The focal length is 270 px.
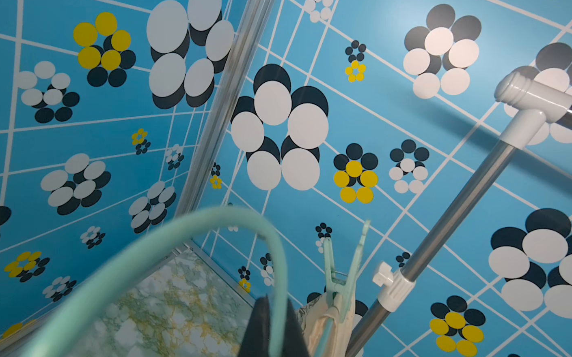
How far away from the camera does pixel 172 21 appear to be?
0.404 m

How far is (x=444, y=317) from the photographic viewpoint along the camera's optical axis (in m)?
0.577

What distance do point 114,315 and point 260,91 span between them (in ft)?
1.753

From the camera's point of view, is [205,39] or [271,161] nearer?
[205,39]

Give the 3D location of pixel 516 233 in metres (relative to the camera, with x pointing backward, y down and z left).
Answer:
(-0.494, 0.085, -0.384)

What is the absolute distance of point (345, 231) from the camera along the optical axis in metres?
0.614

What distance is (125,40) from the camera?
14.06 inches

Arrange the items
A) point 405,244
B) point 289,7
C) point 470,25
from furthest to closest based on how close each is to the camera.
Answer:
point 405,244, point 289,7, point 470,25

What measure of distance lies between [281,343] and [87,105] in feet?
1.399

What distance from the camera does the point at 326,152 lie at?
0.582 meters

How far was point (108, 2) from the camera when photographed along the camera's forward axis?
0.311 metres

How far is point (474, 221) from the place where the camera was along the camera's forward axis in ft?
1.680

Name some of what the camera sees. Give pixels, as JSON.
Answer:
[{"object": "mint hanger", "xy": [227, 214]}]

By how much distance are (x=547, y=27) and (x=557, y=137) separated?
155 mm

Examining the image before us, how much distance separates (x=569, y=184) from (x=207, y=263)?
74.6cm

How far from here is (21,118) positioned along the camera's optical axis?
0.302m

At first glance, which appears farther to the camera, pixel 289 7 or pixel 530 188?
pixel 289 7

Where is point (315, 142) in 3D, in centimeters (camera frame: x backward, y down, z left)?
(-58.5, -7.4, -6.1)
